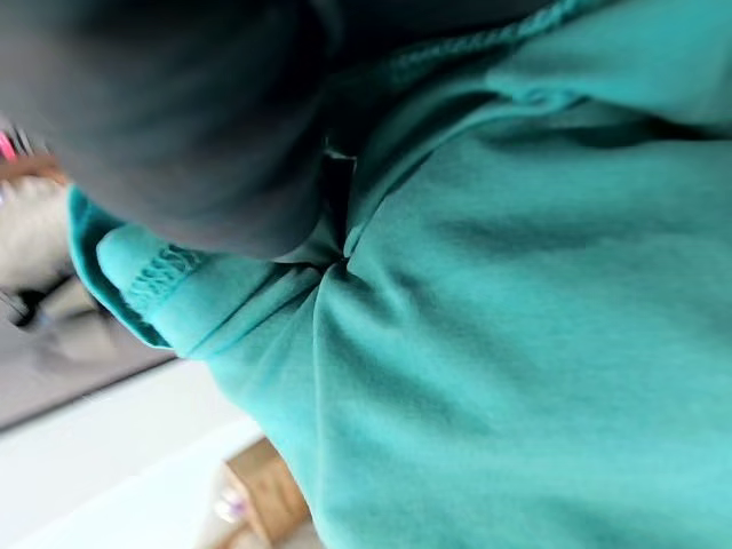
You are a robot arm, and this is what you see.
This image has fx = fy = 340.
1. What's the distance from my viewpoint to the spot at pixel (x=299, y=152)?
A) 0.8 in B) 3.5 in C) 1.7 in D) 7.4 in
B
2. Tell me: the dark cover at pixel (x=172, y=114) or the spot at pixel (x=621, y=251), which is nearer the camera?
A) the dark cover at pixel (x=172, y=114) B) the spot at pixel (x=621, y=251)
A
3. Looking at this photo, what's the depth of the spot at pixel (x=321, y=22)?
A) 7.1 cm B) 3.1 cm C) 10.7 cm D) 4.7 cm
A
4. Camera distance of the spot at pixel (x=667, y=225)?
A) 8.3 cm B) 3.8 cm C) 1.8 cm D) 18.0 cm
A
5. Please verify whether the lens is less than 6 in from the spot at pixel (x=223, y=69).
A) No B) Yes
B
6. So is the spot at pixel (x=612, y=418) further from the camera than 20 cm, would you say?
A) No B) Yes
A
